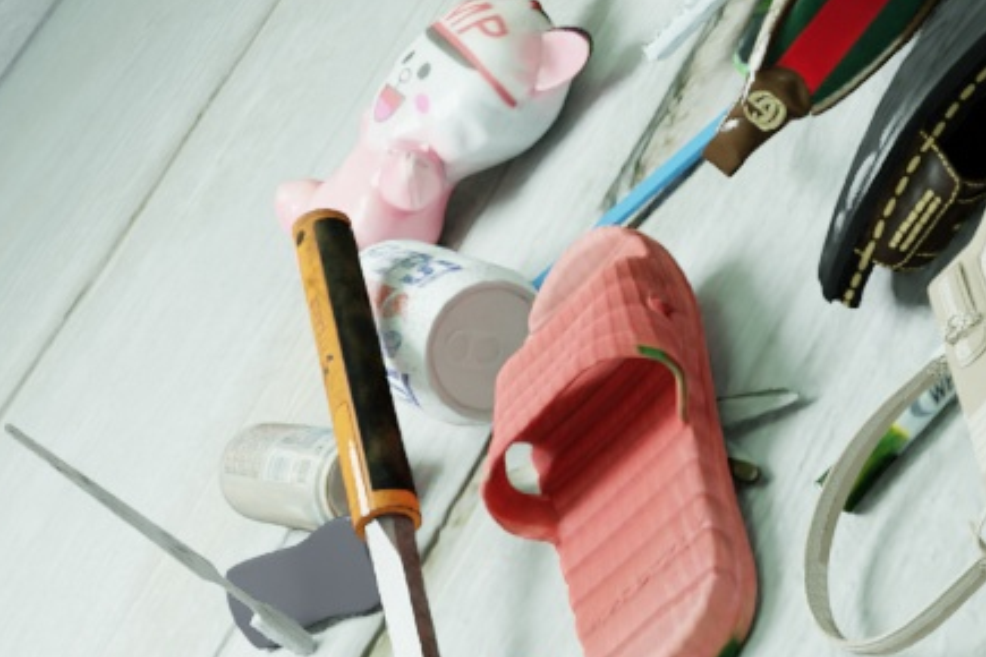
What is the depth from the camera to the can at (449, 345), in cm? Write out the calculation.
Edge pixels: (449, 249), (449, 423)
Physical size parallel to the image plane ≈ 8.5 cm
Size in the image = 423 - 249 = 174 px
Focal length ≈ 2080 px
Distance from the camera = focal length * physical size / size in the image = 2080 * 8.5 / 174 = 101.6 cm
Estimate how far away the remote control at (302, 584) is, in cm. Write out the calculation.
Edge pixels: (230, 609), (370, 560)
Physical size parallel to the image plane ≈ 7.1 cm
Size in the image = sqrt((370 - 230)^2 + (609 - 560)^2) = 148 px
Distance from the camera = focal length * physical size / size in the image = 2080 * 7.1 / 148 = 99.8 cm
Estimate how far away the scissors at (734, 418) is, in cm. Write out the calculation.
Edge pixels: (507, 464), (809, 398)
Physical size parallel to the image plane ≈ 13.1 cm
Size in the image = sqrt((809 - 507)^2 + (464 - 398)^2) = 309 px
Distance from the camera = focal length * physical size / size in the image = 2080 * 13.1 / 309 = 88.2 cm
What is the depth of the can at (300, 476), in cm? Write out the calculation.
Edge pixels: (218, 476), (344, 476)
Physical size parallel to the image plane ≈ 6.3 cm
Size in the image = 344 - 218 = 126 px
Distance from the camera = focal length * physical size / size in the image = 2080 * 6.3 / 126 = 104.0 cm
